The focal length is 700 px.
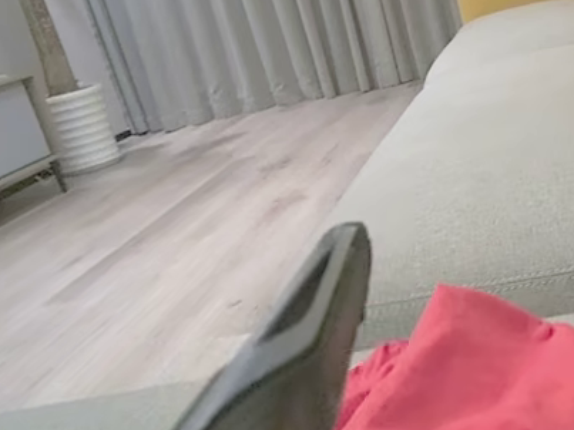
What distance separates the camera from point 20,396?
147.9 centimetres

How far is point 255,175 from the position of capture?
2.588 m

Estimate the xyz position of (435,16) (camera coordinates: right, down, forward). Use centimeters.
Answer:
(72.6, -101.0, 349.2)

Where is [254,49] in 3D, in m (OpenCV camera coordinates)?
(-0.160, -0.870, 3.860)

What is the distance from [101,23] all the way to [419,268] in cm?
374.0

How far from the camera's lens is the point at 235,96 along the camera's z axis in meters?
3.987

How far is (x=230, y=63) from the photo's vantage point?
3.925 m

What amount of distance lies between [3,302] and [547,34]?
1535mm

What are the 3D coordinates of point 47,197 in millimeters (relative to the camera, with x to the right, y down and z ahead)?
(-920, -77, 3218)

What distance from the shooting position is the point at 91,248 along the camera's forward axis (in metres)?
2.307

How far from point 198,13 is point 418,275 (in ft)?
11.458

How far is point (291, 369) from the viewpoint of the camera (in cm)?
9.1

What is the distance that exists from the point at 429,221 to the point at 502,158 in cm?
14.7

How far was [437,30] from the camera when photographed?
351.1 centimetres

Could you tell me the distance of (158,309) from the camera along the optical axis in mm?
1679

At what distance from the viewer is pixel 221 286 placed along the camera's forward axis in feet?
5.557

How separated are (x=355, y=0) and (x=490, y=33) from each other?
170.9cm

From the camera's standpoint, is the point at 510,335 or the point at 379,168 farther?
the point at 379,168

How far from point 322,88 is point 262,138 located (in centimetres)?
74.7
